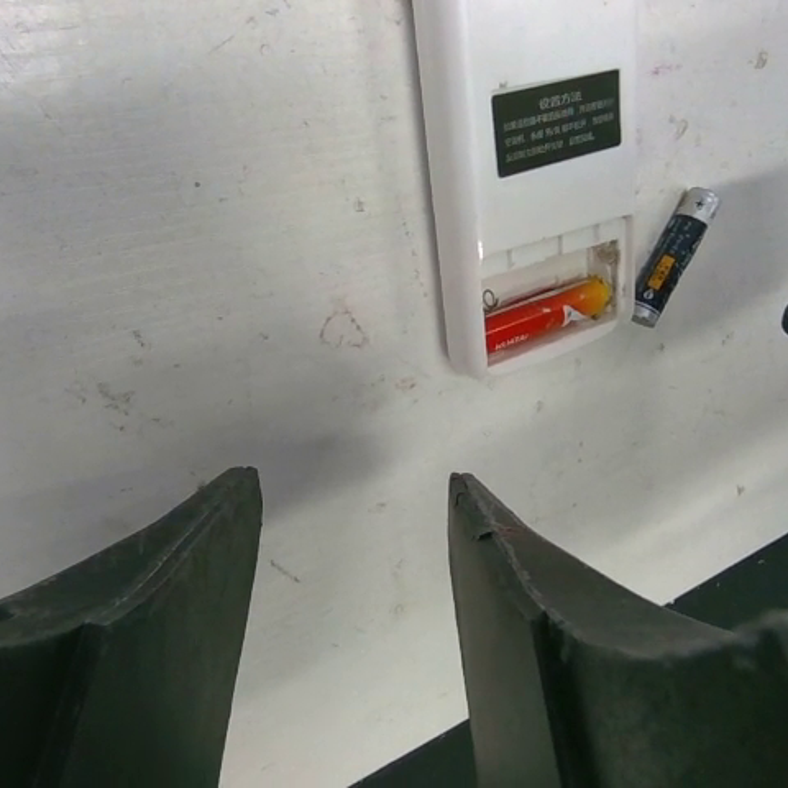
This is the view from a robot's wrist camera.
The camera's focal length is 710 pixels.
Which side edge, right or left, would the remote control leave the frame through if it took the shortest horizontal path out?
right
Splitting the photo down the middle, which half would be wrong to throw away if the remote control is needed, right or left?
right
